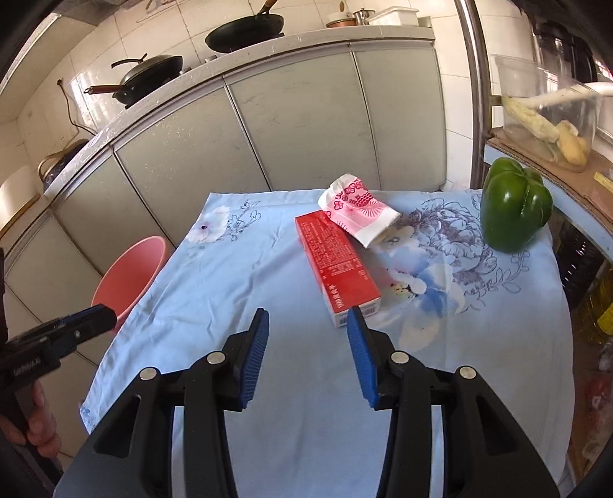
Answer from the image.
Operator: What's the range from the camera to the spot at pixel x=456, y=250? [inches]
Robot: 8.1 in.
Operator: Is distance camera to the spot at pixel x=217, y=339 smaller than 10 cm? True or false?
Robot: False.
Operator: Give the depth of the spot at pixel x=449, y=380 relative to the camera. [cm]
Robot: 6.7 cm.
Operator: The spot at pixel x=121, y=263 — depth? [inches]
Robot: 16.2 in.
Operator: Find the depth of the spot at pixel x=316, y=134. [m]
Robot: 0.679 m.
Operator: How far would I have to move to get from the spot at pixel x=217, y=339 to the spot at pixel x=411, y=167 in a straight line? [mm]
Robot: 936 mm.
